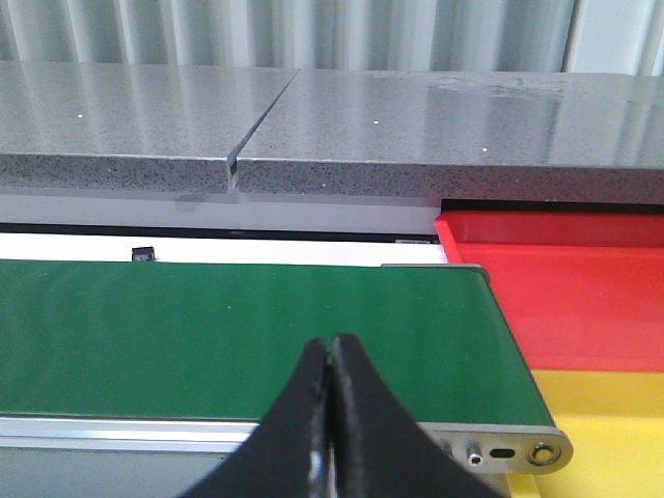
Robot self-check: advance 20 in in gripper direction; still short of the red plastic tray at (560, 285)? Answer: no
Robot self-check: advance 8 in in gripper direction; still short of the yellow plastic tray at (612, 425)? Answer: no
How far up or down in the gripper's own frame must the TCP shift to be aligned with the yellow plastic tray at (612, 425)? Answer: 0.157 m down
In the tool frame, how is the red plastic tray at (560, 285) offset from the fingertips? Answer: 0.212 m right, 0.142 m down and 0.340 m forward
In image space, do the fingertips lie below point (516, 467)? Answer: no
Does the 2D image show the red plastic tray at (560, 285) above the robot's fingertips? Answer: yes
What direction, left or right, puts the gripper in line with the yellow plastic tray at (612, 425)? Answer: right
